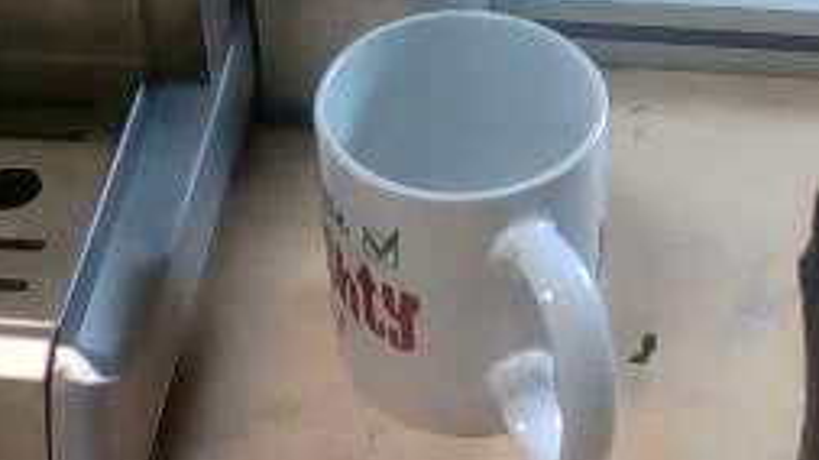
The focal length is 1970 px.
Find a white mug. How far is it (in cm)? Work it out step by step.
Location: (461, 124)
Edge pixels: (458, 11), (469, 432)
Size in the image = sqrt((469 - 458)^2 + (432 - 11)^2) = 421 px
Physical size ≈ 12.1 cm
Depth = focal length * physical size / size in the image = 1970 * 12.1 / 421 = 56.6 cm
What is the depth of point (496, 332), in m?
0.547
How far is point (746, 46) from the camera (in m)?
0.687
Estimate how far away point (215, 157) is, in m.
0.624
